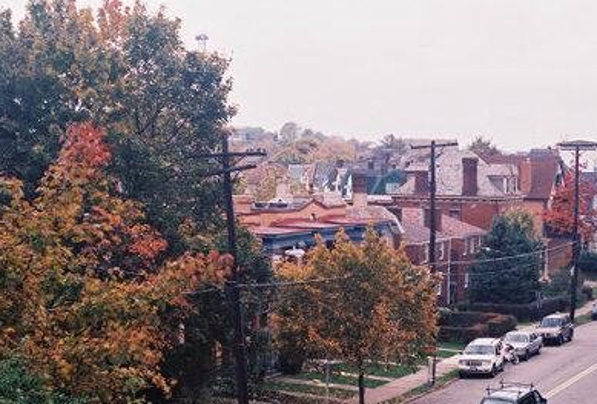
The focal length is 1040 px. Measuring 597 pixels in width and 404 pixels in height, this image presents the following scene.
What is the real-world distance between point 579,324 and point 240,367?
111ft

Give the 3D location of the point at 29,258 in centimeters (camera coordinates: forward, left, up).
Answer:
(1799, 456, -97)

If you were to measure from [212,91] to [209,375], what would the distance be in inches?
436

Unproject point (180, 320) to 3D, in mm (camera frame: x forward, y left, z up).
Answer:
(34668, 3918, -3932)

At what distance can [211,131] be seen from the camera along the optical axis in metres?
40.8

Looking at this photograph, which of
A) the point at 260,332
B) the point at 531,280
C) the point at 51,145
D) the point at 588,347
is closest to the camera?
the point at 51,145

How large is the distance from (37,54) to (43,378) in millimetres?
19477

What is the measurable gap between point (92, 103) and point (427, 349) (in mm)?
15420

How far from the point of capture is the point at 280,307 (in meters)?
38.5

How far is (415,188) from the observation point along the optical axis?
78.0 meters

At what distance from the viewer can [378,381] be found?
1777 inches

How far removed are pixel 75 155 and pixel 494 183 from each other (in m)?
52.4

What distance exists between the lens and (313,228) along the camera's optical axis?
50.6 metres

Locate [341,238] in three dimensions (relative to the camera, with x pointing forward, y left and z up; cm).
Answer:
(3949, -164, -140)

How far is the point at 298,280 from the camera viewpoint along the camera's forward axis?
38.0m

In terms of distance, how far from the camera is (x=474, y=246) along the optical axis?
68.1m

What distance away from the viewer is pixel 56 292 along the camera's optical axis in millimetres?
19148

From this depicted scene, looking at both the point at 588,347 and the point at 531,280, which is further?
the point at 531,280

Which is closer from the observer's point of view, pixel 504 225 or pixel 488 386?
pixel 488 386

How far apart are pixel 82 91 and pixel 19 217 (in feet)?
50.7

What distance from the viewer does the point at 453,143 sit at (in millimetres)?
50085

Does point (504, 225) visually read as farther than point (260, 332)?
Yes

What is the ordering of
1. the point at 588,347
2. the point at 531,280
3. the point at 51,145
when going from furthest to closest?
the point at 531,280
the point at 588,347
the point at 51,145
